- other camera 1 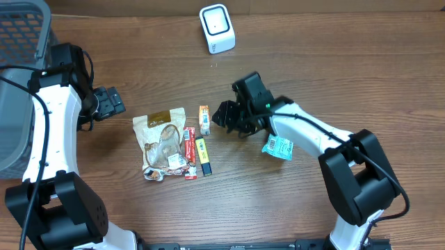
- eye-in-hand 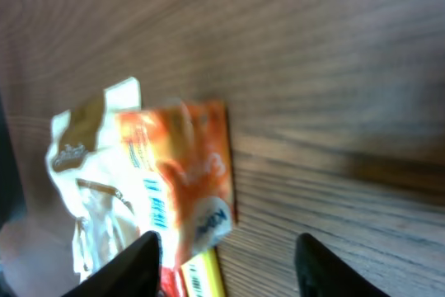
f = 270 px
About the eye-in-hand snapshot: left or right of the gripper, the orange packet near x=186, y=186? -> left
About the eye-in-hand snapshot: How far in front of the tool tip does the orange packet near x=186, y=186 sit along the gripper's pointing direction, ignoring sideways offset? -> around 3.1 cm
